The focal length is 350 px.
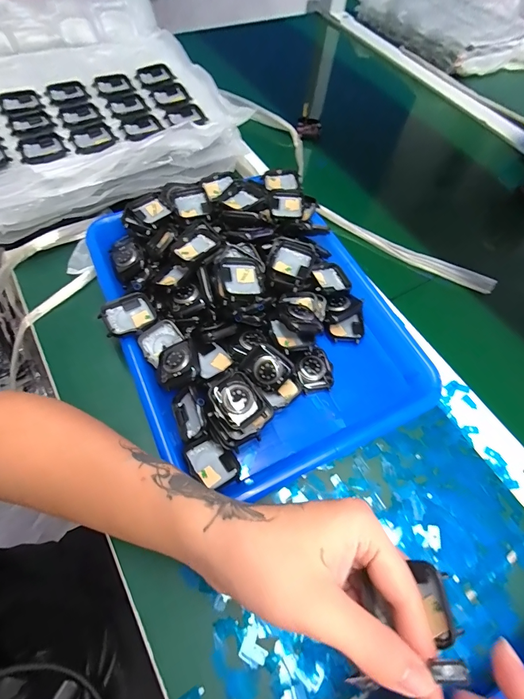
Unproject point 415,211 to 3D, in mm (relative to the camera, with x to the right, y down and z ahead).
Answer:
(850, -764, 1930)

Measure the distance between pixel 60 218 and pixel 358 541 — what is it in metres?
0.428

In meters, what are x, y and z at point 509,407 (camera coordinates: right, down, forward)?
(0.433, 0.102, 0.610)

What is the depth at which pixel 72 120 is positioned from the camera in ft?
1.347

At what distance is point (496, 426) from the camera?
32.5 centimetres

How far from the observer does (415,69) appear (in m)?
0.678

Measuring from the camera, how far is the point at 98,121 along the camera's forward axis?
41.2 centimetres

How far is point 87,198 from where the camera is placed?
38.6cm

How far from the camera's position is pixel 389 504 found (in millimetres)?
290

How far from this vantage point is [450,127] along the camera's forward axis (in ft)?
5.218

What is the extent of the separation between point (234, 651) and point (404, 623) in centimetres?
13.6

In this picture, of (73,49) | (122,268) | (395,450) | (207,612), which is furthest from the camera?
(73,49)

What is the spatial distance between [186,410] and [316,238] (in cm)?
22.7

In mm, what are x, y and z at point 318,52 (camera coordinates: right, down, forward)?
(124, -652, 765)

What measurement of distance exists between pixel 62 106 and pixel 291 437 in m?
0.463

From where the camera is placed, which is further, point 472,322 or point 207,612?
point 472,322

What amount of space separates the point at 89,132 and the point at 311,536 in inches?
18.08

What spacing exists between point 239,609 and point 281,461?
0.107 m

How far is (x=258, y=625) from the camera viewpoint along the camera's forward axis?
247mm

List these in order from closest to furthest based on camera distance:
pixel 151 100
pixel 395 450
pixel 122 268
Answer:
pixel 395 450
pixel 122 268
pixel 151 100

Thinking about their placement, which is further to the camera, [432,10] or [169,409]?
[432,10]

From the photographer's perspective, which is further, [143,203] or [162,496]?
[143,203]

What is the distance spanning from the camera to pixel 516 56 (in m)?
0.657
